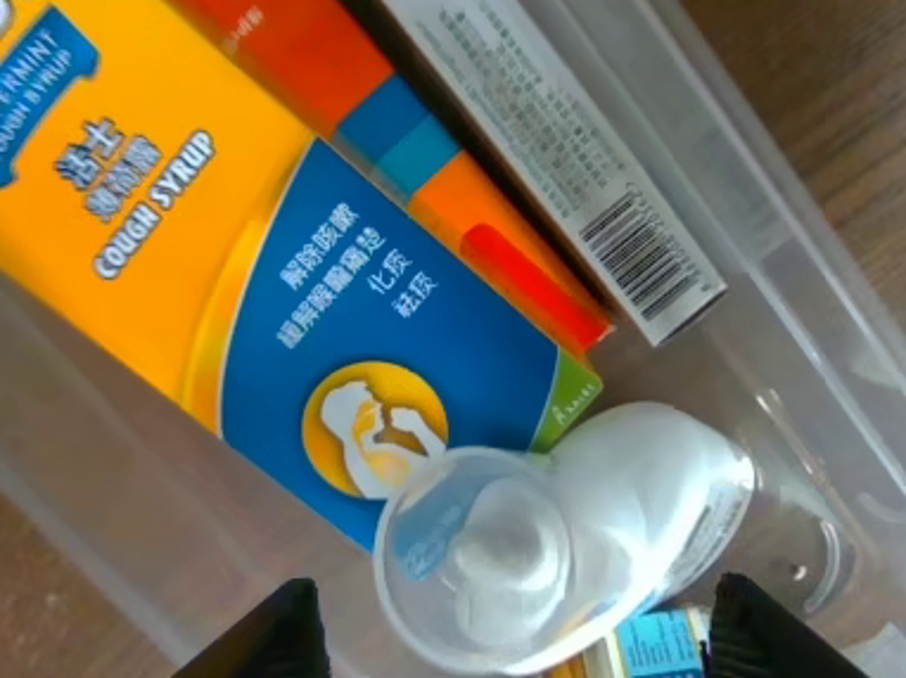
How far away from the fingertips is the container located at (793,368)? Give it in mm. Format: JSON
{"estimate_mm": 167}
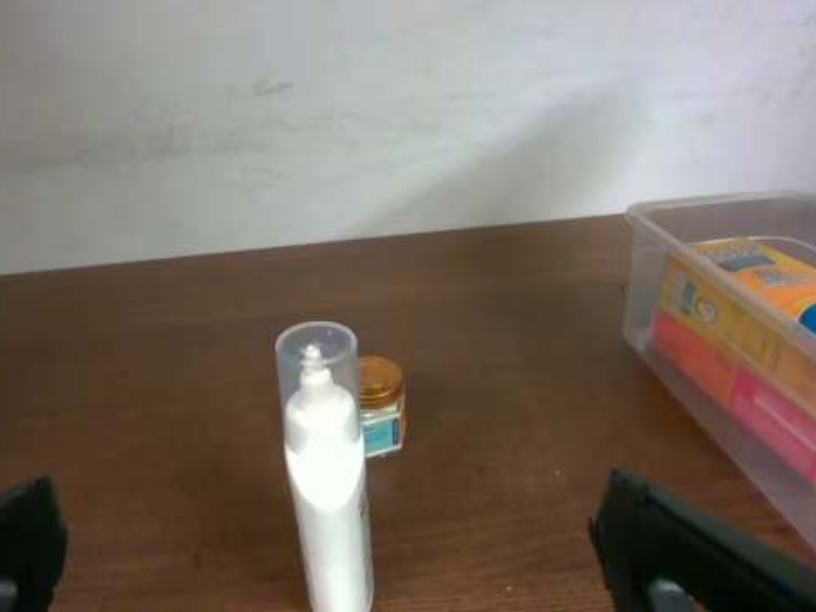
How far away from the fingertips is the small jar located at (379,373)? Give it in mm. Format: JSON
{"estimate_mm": 224}
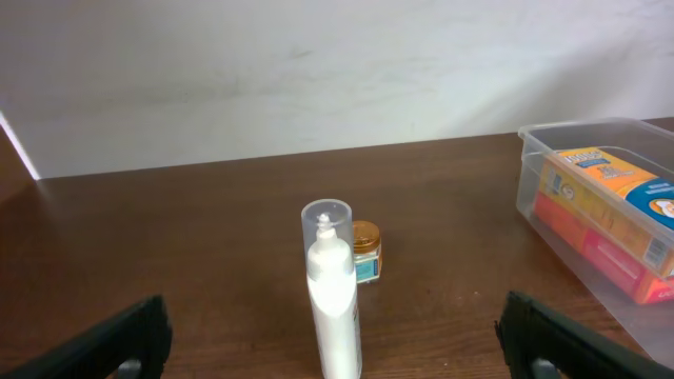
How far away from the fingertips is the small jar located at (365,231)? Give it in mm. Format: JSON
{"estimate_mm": 224}
